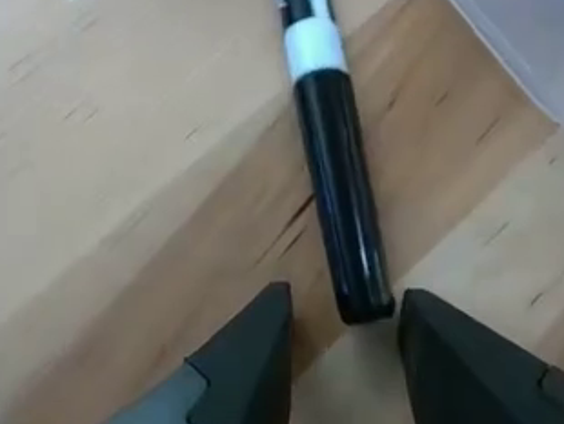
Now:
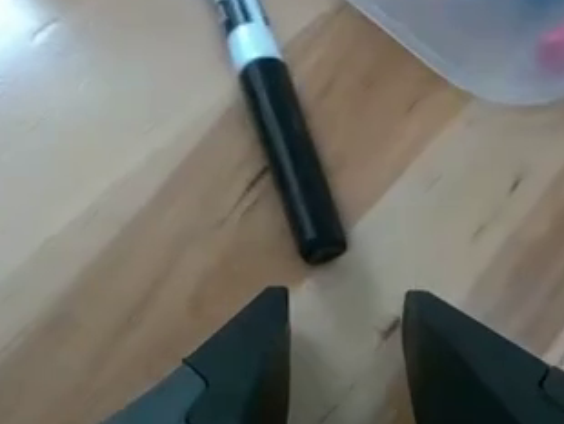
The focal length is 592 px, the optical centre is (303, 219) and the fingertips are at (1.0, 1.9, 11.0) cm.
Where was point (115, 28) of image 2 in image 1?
out of view
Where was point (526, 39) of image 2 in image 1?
out of view
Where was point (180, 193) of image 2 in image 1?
[219, 217]
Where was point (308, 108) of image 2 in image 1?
[368, 124]
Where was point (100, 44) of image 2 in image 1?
[147, 10]
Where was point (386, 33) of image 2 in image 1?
[473, 32]
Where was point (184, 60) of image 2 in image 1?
[240, 43]
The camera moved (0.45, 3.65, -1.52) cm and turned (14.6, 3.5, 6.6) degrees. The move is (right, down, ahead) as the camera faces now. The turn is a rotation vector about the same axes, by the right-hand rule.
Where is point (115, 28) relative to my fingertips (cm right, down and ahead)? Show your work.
Match in image 1: out of view, so can't triangulate
Depth: about 14.6 cm
Right of the camera = (x - centre x) * depth / focal length = (115 - 303) * 14.6 / 592 = -4.6 cm
Down from the camera = (y - centre y) * depth / focal length = (28 - 219) * 14.6 / 592 = -4.7 cm
Offset = (right, down, depth) - fingertips = (-4.6, -4.7, 14.6) - (1.0, 1.9, 11.0) = (-5.6, -6.6, 3.6) cm
Between the fingers? no
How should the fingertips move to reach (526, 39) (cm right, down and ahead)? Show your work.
Match in image 1: out of view, so can't triangulate
Depth: about 15.1 cm
Right of the camera = (x - centre x) * depth / focal length = (526 - 303) * 15.1 / 592 = 5.7 cm
Down from the camera = (y - centre y) * depth / focal length = (39 - 219) * 15.1 / 592 = -4.6 cm
Offset = (right, down, depth) - fingertips = (5.7, -4.6, 15.1) - (1.0, 1.9, 11.0) = (4.7, -6.5, 4.1) cm
Between the fingers? no
